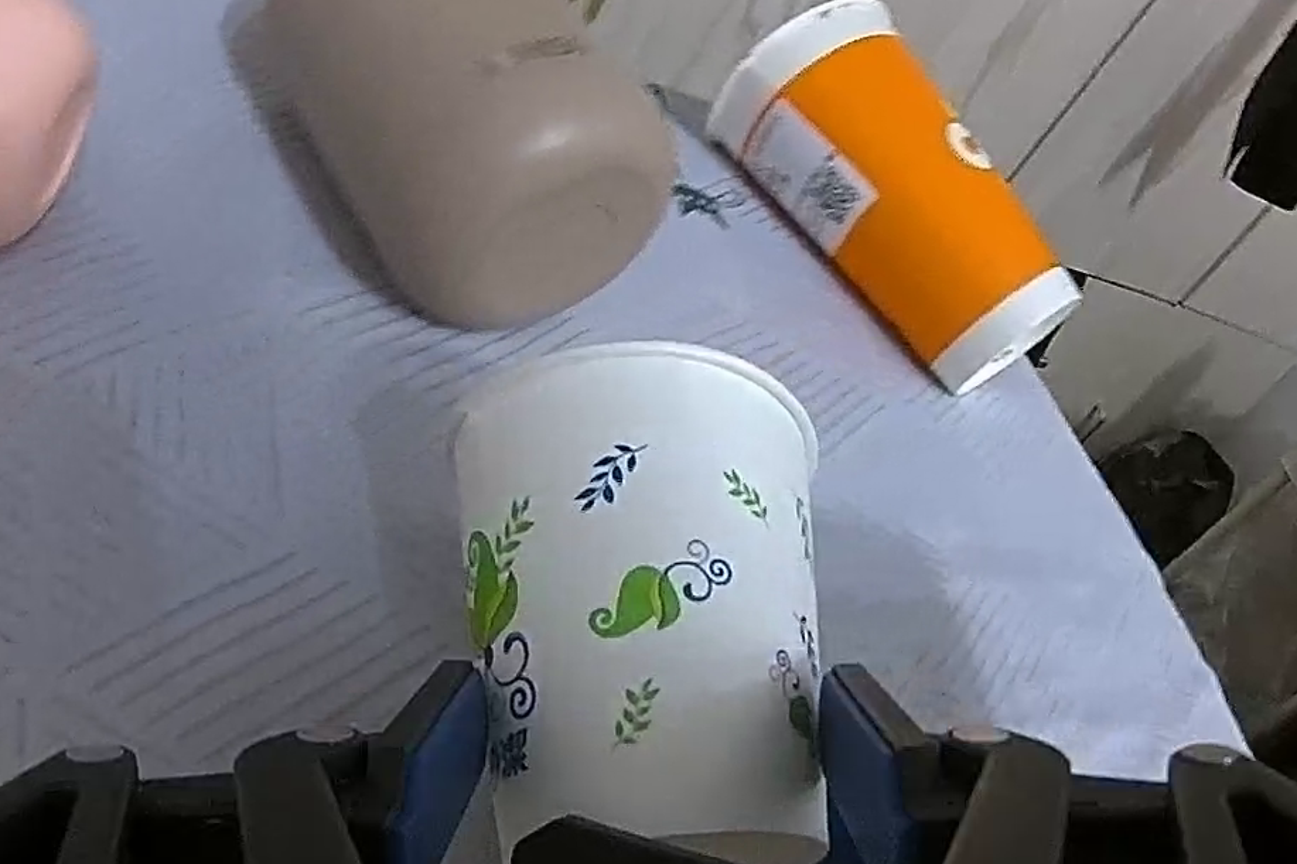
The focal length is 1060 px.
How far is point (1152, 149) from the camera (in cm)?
81.1
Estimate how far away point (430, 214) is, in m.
0.224
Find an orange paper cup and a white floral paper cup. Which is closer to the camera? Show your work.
Orange paper cup: pixel (830, 112), depth ≈ 34.9 cm
White floral paper cup: pixel (634, 489), depth ≈ 15.9 cm
Depths: 15.9 < 34.9
Closer to the camera: white floral paper cup
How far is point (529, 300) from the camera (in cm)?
25.7
